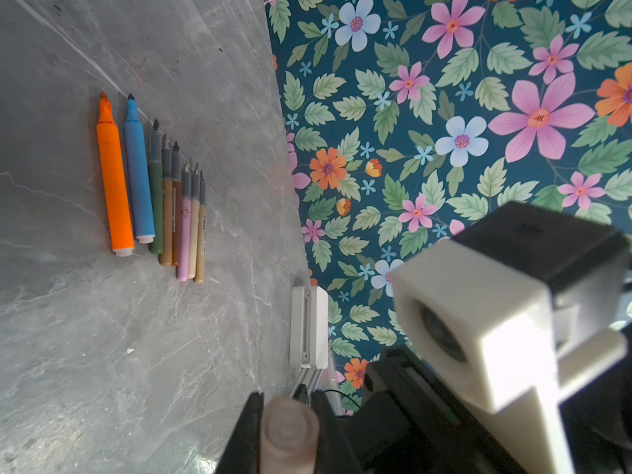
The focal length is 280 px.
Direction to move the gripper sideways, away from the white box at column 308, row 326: left.
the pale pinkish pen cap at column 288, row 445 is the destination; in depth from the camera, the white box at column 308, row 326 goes closer
